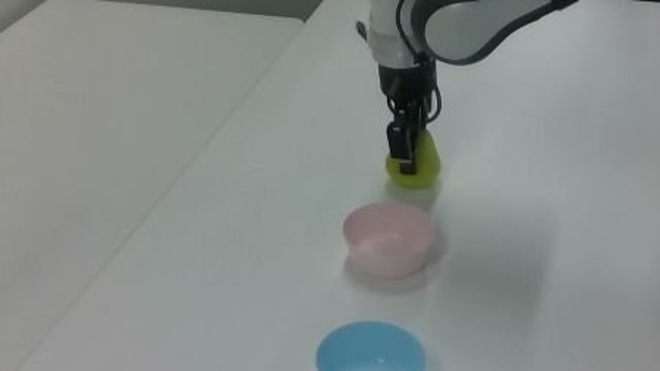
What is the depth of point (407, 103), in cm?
115.3
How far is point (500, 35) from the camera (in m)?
0.958
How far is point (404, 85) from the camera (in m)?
1.136
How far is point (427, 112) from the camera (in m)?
1.221
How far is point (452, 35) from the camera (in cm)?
95.7
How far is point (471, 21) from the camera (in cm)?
94.4
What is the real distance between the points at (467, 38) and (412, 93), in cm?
19.1
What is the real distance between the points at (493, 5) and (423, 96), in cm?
22.7
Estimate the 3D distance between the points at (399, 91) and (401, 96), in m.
0.007
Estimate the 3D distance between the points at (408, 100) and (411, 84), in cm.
2.5
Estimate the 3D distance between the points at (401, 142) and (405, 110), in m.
0.042
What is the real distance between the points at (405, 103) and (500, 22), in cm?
22.9
